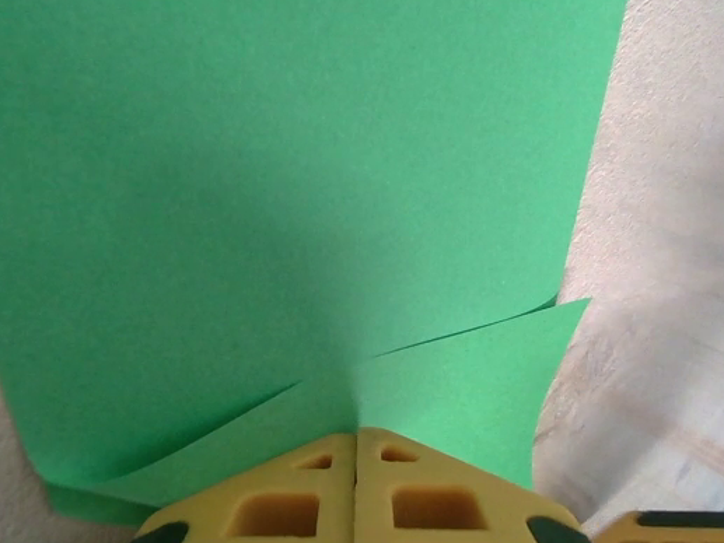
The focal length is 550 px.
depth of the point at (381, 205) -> 78 mm
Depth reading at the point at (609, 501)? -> 224 mm
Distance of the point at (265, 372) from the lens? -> 75 mm
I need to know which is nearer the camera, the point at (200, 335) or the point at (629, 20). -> The point at (200, 335)
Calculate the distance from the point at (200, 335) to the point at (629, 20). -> 97 mm
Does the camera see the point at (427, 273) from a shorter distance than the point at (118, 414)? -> Nope
